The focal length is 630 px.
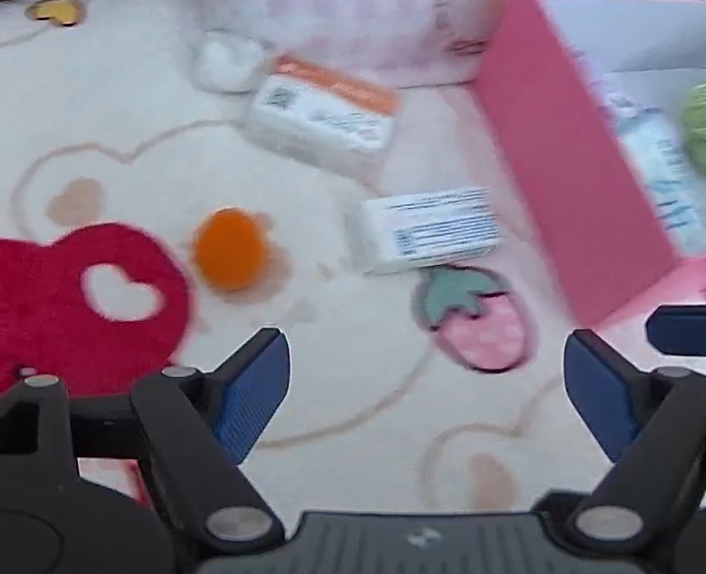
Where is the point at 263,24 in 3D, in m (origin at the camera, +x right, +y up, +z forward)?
(-0.058, 0.159, 0.361)

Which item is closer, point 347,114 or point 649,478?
point 649,478

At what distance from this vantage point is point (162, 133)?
36.5 centimetres

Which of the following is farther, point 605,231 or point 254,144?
point 254,144

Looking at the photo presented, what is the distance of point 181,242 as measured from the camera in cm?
34.6

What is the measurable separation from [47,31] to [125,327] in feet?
0.688

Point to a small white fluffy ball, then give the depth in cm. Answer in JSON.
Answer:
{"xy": [225, 62], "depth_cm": 37.3}

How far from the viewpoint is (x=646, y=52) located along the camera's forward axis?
1.509 ft

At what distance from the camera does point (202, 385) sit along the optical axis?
0.112 meters

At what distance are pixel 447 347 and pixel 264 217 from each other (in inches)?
5.05

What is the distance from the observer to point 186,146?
36.6cm

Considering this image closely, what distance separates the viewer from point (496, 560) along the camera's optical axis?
0.060 metres

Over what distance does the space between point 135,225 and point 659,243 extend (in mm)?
281

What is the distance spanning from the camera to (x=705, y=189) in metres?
0.442

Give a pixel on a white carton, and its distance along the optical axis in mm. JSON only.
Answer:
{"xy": [428, 228], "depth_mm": 364}

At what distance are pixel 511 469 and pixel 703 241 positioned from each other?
0.692 feet

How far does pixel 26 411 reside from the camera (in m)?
0.091

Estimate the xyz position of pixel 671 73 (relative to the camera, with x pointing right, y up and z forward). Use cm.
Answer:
(28.7, 18.8, 49.5)

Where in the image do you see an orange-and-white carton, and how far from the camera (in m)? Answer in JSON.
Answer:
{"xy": [327, 117], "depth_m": 0.362}

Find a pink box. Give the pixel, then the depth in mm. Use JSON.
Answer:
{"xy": [572, 180], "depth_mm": 351}

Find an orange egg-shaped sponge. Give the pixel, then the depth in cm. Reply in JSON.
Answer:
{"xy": [227, 248], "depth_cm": 31.8}

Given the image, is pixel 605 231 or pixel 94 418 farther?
pixel 605 231
